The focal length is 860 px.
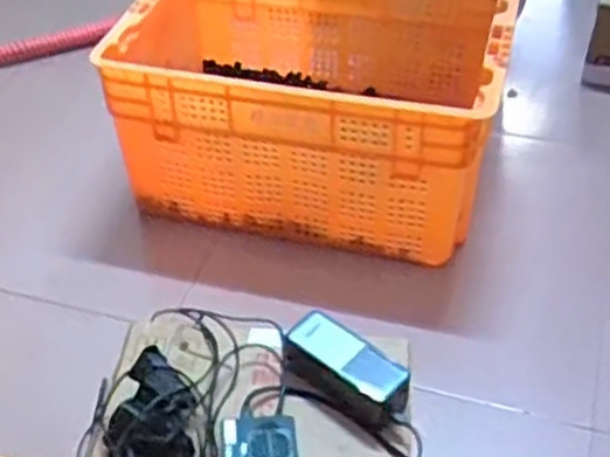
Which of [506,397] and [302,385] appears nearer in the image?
[302,385]

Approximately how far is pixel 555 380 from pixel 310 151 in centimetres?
45.7

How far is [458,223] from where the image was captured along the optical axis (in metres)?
1.275

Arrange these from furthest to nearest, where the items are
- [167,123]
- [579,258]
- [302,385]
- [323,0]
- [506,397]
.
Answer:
[579,258] > [323,0] > [167,123] > [506,397] > [302,385]

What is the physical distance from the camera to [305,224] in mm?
1329

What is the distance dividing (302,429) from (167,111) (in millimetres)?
564

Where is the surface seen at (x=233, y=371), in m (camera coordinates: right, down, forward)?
(-0.076, 0.151, 0.912)

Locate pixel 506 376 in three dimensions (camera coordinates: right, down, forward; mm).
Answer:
(269, 198, 1159)

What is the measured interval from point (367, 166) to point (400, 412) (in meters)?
0.447

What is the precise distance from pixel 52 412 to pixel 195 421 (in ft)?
1.408

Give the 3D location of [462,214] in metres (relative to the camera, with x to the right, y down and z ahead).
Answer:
(0.230, -0.021, 1.264)

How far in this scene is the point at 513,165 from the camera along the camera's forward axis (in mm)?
1567

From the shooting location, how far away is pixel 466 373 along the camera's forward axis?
3.801 ft

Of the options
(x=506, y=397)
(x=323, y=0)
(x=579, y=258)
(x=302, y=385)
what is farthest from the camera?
(x=579, y=258)

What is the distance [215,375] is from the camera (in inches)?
36.05

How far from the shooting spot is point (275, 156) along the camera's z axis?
124.0cm

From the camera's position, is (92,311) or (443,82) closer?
(92,311)

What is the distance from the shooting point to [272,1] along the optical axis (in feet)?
4.946

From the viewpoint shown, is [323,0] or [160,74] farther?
[323,0]

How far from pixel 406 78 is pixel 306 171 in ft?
1.272

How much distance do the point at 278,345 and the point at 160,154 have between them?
49.1cm

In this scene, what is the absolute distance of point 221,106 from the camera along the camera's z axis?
1191 millimetres

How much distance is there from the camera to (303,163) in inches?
48.86
